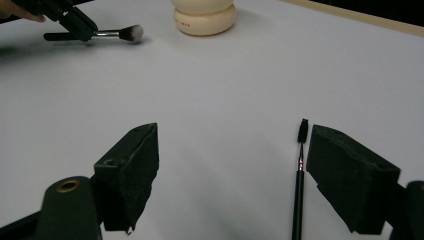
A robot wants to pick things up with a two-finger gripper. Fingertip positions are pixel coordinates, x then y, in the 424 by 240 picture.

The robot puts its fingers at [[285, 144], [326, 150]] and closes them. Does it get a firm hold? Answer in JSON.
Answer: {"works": false, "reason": "slips"}

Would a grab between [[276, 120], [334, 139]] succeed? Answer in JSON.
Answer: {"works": true}

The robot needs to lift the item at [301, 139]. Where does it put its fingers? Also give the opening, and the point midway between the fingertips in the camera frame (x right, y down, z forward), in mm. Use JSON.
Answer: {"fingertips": [[275, 124], [332, 135]], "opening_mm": 50, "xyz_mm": [83, 9, 198]}

